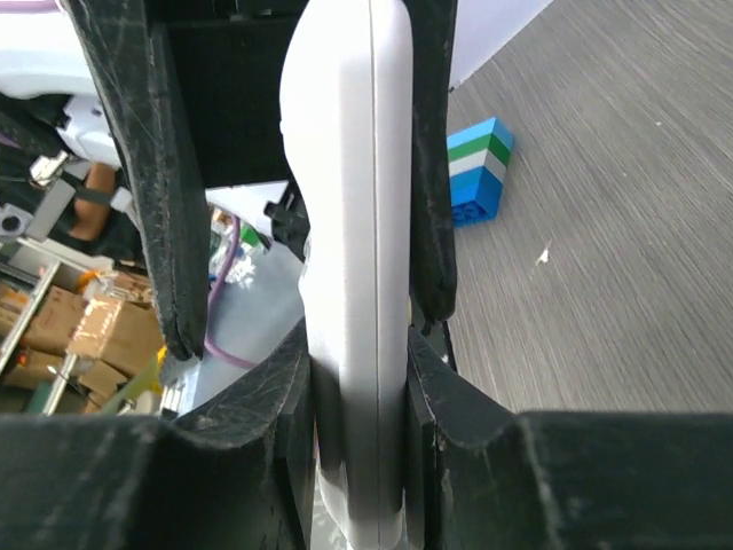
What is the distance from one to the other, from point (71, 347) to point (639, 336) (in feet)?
10.395

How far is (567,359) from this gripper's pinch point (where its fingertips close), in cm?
22.9

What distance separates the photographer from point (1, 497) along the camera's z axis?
0.101ft

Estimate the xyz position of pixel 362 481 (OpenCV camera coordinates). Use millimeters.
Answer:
(-1, 41, 97)

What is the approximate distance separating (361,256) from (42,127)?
44.5 cm

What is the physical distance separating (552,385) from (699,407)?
0.286 feet

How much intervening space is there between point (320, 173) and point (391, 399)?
44mm

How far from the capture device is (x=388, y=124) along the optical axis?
0.234 feet

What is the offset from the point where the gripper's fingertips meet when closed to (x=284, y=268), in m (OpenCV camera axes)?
(-0.119, -0.027, 0.586)

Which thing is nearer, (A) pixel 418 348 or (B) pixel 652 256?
(A) pixel 418 348

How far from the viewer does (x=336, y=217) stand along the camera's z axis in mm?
76

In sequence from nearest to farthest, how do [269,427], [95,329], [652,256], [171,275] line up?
[269,427], [171,275], [652,256], [95,329]

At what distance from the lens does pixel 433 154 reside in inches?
4.20

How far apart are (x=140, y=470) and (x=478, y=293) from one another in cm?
40.1

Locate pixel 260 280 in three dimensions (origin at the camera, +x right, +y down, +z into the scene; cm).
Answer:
(-16.7, 0.8, 78.6)

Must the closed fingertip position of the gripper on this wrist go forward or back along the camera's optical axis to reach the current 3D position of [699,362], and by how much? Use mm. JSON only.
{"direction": "forward", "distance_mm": 119}

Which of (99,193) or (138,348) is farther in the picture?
(138,348)

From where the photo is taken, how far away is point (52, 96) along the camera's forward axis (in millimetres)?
399

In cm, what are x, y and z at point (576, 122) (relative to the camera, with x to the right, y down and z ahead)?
(18.4, -13.4, 43.0)

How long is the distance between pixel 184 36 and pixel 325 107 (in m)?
0.086

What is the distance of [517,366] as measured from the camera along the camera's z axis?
357 millimetres

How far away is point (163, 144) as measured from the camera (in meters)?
0.101

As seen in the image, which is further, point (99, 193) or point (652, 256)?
point (99, 193)

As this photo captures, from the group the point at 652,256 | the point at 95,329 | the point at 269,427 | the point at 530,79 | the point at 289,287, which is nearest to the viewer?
the point at 269,427

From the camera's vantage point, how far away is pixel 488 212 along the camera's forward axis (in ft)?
1.462

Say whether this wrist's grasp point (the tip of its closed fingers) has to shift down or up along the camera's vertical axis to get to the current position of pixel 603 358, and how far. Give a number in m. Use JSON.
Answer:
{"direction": "down", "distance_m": 0.035}

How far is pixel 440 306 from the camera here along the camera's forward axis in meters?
0.104
